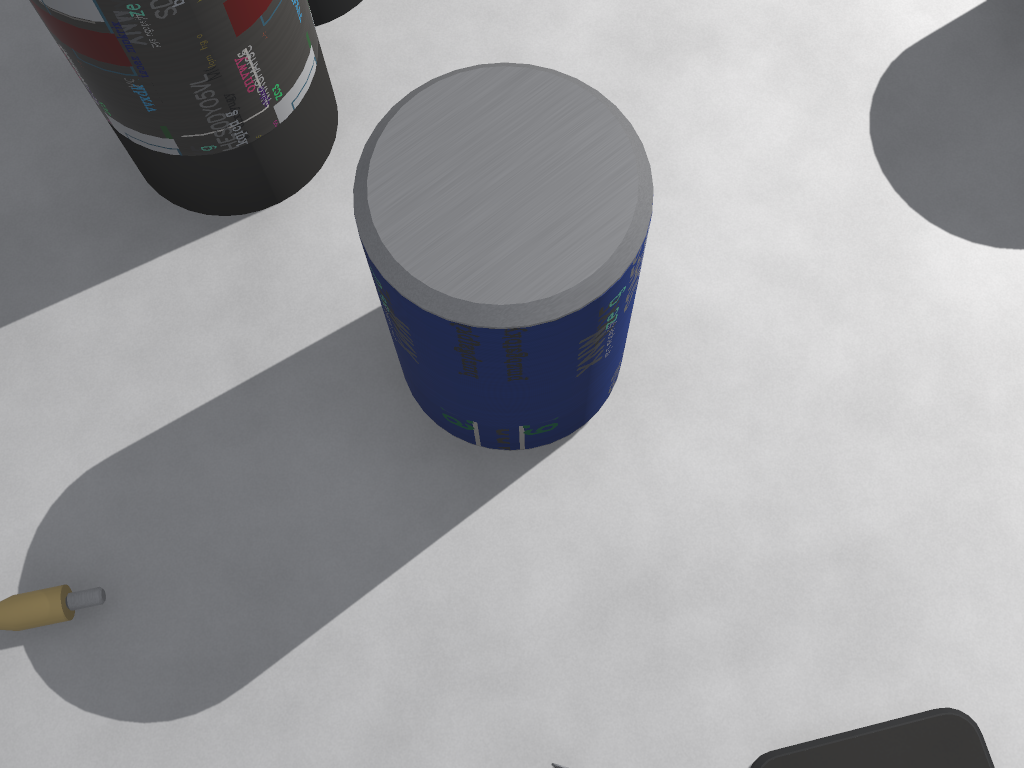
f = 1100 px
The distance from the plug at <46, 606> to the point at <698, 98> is 279 mm.
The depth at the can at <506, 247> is 262 mm.
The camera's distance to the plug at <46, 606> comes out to 334 mm.
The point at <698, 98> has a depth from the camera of 404 mm.
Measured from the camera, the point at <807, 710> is 330 mm away.
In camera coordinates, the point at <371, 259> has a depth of 266 mm.
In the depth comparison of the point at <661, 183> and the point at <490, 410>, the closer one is the point at <490, 410>.
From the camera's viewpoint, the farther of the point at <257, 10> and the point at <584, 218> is the point at <257, 10>.
